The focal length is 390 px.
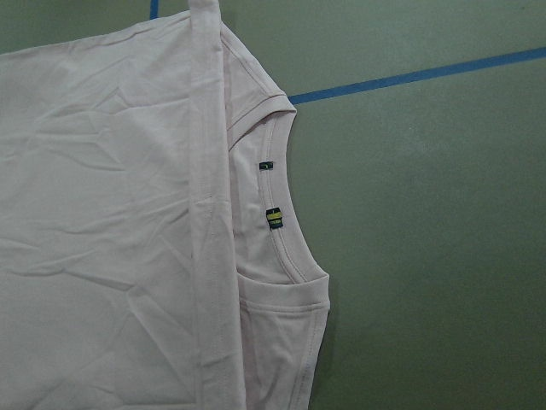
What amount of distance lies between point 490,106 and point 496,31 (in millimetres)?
81

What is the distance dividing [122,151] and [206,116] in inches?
3.59

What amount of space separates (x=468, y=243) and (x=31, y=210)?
1.286 ft

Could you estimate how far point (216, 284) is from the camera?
31.6 cm

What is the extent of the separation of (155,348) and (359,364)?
0.156m

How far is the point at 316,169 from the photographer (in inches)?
13.28

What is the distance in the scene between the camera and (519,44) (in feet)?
1.118

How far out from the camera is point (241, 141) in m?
0.365

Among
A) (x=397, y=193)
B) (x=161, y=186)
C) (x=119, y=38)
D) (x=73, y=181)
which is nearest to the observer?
(x=397, y=193)

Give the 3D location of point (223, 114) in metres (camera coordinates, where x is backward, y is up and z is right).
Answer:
(-0.378, 0.086, -0.049)

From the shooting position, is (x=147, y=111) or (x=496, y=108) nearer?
(x=496, y=108)

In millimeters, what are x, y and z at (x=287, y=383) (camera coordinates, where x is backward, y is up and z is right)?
(-278, -127, 10)

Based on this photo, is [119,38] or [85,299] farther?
[119,38]

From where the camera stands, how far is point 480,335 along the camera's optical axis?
264mm

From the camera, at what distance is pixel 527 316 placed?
263 mm

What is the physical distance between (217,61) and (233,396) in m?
0.312

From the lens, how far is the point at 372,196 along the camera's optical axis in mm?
318

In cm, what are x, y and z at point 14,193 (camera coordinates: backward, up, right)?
(-39.8, 1.0, -26.3)

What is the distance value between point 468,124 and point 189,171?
242mm

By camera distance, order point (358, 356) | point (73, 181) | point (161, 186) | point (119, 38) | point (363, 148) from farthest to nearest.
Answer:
point (119, 38)
point (73, 181)
point (161, 186)
point (363, 148)
point (358, 356)

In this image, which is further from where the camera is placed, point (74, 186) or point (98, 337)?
point (74, 186)

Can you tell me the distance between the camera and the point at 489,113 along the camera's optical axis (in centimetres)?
32.3

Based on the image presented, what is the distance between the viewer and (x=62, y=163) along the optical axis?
39.9cm
